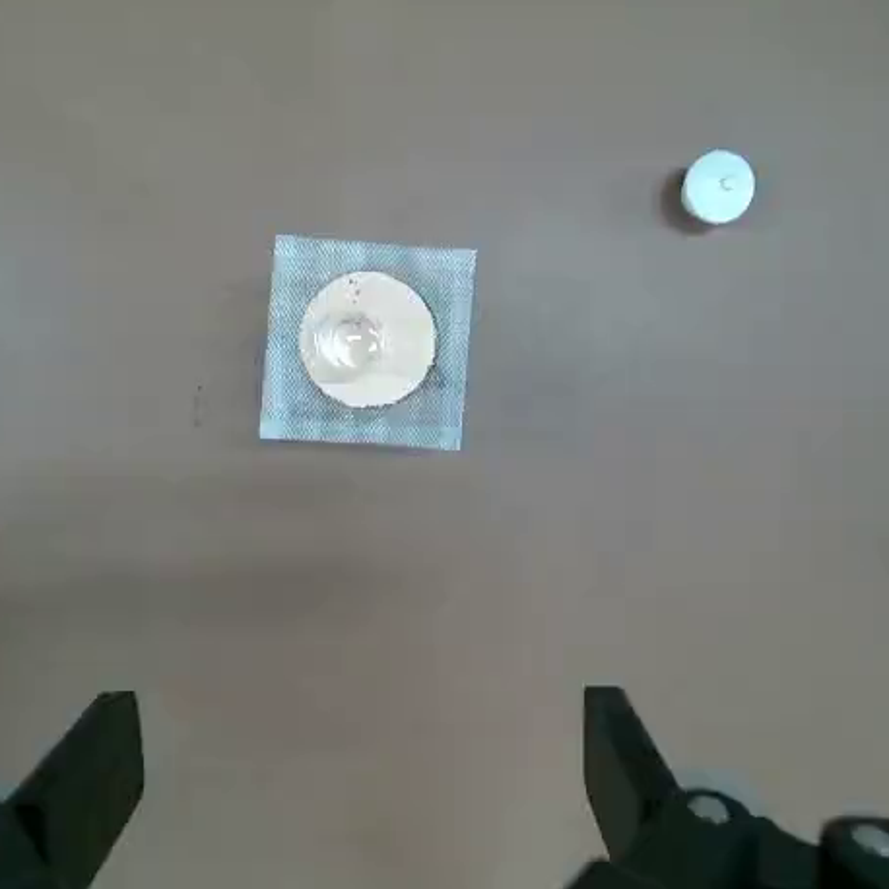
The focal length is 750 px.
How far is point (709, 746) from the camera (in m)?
0.615
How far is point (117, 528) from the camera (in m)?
0.603
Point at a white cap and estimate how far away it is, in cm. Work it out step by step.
Pixel: (721, 183)
Edge pixels: (692, 214), (745, 161)
Size in pixels = √((745 - 692)² + (214 - 161)²) = 75 px
Real size ≈ 5.3 cm
Depth = focal length · real size / size in pixels = 750 · 5.3 / 75 = 53.0 cm
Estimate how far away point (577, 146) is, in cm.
58.0
